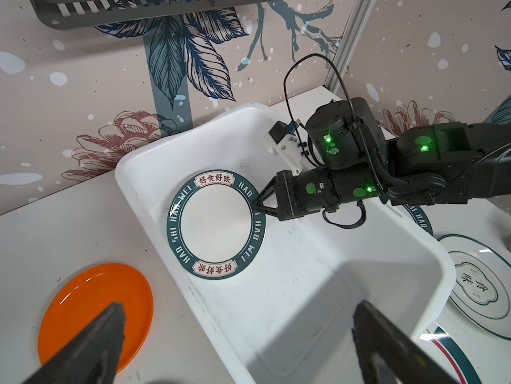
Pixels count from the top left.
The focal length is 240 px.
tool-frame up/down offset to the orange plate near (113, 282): 24 centimeters down.
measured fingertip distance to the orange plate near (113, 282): 38 centimeters.
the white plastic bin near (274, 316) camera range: 40 centimeters.
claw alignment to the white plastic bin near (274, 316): 6 centimeters to the right / 29 centimeters down.
